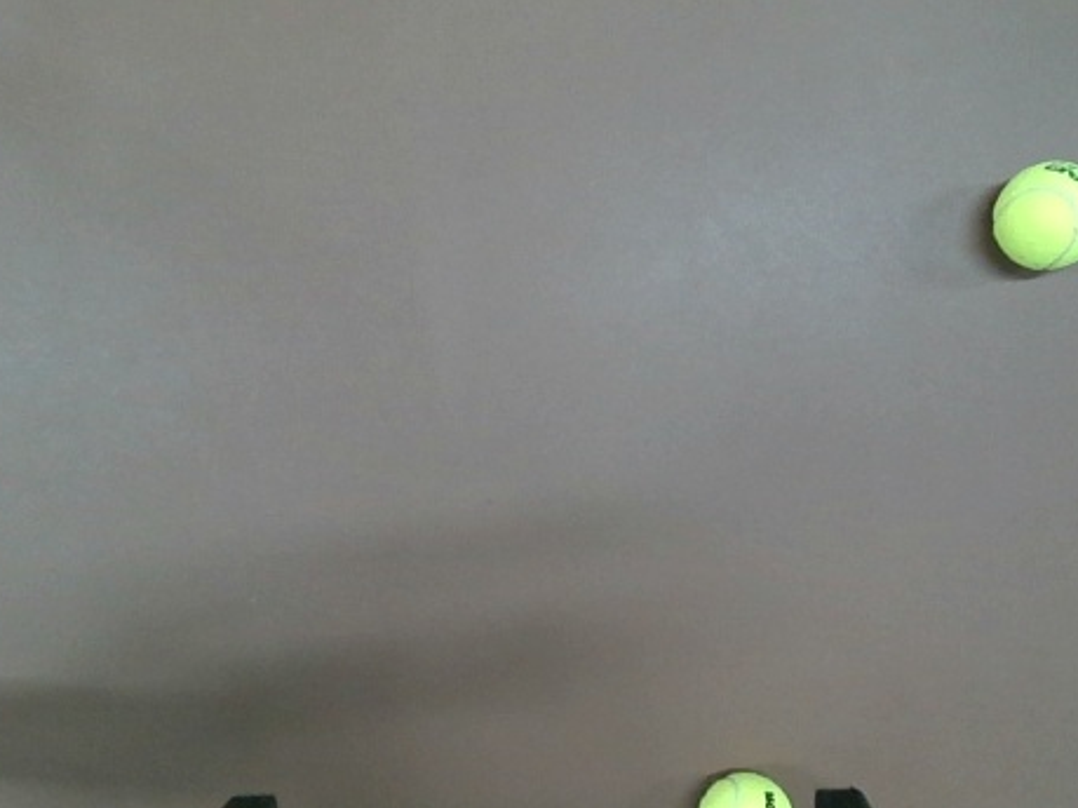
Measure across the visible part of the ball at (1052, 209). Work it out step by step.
Real size ≈ 6.5 cm
Edges: (1052, 160), (1052, 268)
Size in pixels = 268 - 160 = 108 px
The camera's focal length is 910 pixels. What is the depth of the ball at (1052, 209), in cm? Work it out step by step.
Depth = focal length * real size / size in pixels = 910 * 6.5 / 108 = 54.8 cm
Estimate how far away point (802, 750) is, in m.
0.662
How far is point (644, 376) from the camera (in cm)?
62.8
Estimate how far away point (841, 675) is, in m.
0.653
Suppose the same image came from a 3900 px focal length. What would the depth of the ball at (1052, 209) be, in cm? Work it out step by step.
Depth = focal length * real size / size in pixels = 3900 * 6.5 / 108 = 234.7 cm
